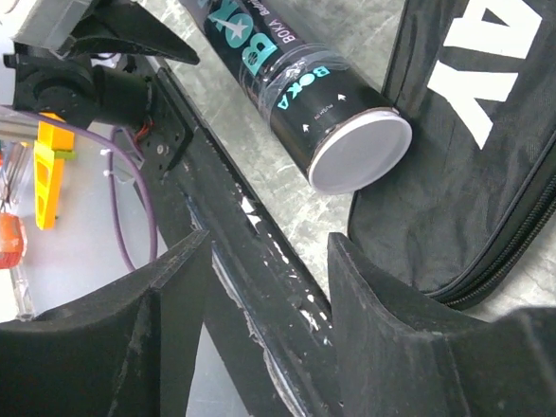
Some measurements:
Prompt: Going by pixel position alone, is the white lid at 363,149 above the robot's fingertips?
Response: yes

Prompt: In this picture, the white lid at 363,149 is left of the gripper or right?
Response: right

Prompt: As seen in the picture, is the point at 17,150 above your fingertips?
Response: yes

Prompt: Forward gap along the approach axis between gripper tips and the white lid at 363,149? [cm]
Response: 8.5cm

